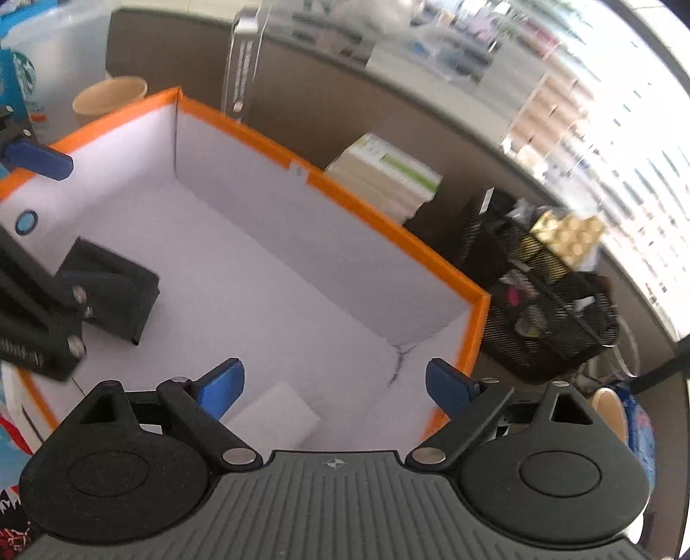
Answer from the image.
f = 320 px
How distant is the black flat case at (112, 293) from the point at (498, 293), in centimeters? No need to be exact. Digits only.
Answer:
30
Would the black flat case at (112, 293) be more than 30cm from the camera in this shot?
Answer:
Nope
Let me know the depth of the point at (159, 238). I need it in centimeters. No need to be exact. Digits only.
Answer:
25
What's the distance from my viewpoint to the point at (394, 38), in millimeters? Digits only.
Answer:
233
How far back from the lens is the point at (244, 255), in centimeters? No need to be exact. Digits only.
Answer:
26
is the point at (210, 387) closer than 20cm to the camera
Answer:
Yep
